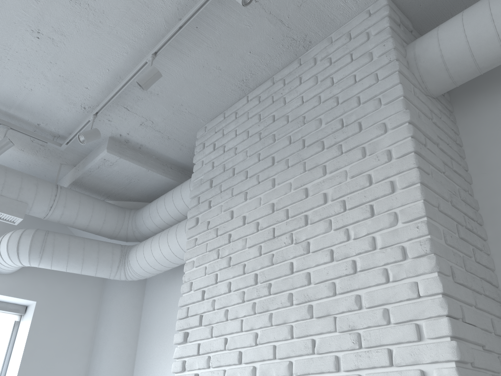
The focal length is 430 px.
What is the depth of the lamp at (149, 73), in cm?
255.9
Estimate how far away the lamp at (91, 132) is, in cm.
307.3
